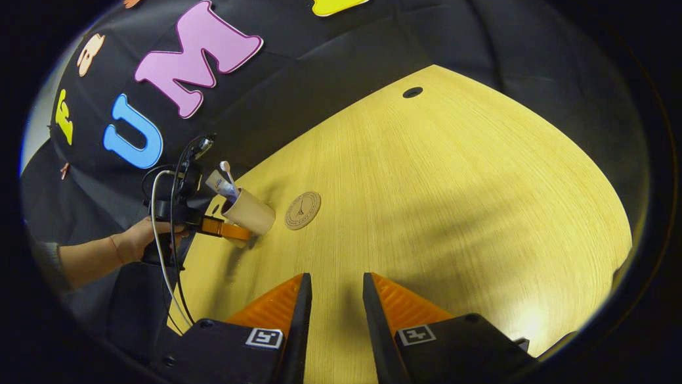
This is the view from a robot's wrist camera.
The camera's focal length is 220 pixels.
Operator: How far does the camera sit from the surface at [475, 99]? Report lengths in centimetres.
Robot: 28.6
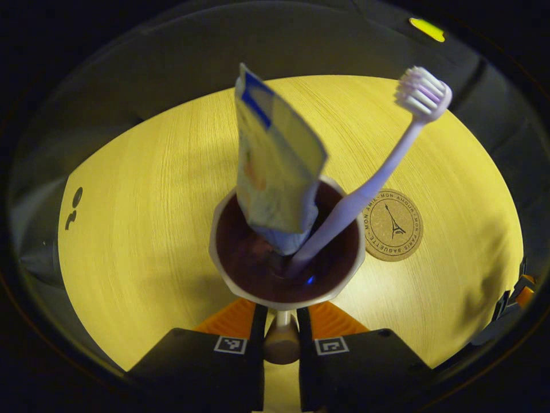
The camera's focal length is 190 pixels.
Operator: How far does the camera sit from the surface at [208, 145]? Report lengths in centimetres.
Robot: 23.1
